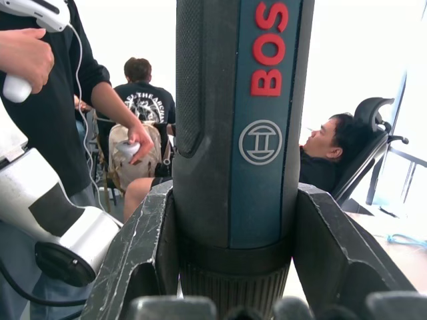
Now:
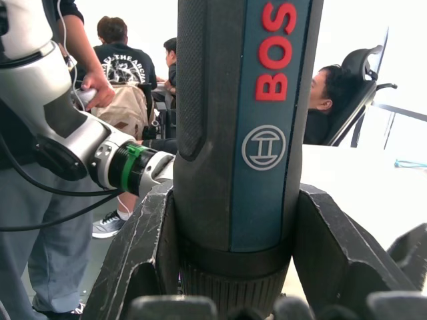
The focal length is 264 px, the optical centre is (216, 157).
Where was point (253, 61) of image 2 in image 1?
moved
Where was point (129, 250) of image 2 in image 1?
on the gripper
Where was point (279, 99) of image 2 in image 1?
moved
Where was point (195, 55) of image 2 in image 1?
on the gripper
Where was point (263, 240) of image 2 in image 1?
on the gripper
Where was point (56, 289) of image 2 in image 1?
out of view
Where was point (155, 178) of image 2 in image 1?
hidden
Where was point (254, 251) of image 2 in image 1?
on the gripper
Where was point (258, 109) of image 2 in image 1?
moved
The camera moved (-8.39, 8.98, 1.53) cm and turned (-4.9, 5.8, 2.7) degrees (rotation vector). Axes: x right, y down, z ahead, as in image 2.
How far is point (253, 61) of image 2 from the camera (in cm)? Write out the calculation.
Same point in image 1: it moved, so can't triangulate
Depth by eye ≈ 5.8 cm
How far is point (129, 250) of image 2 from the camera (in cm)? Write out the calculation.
Same point in image 1: it moves with the camera, so can't triangulate
Depth by eye ≈ 6.0 cm
